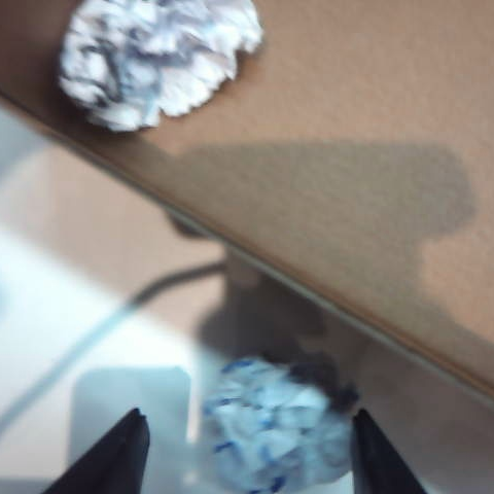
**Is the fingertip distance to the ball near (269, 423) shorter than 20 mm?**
yes

